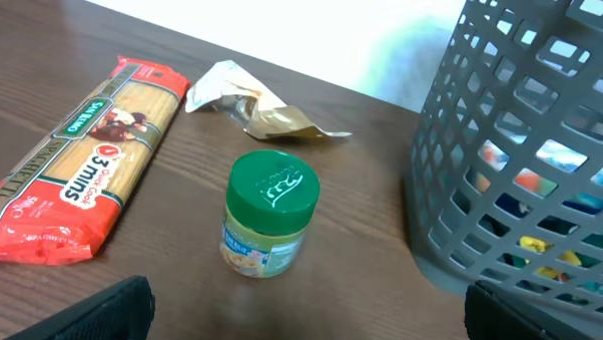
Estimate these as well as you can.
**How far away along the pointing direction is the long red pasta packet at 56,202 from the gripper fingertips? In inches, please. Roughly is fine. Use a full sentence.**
Only counting the approach direction, the long red pasta packet at 56,202 is forward of the fingertip plane by 5 inches.

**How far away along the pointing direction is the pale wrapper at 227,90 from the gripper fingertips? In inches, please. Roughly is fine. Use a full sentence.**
Only counting the approach direction, the pale wrapper at 227,90 is forward of the fingertip plane by 13 inches.

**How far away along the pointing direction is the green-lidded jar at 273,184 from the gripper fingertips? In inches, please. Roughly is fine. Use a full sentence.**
Only counting the approach direction, the green-lidded jar at 273,184 is forward of the fingertip plane by 5 inches.

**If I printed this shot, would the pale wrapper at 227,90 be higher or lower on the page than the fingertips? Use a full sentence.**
In the shot, the pale wrapper at 227,90 appears higher than the fingertips.

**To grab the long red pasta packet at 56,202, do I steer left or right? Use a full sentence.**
For alignment with the long red pasta packet at 56,202, the direction of travel is left.

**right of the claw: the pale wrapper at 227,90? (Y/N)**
N

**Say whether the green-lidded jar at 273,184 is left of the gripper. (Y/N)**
Y

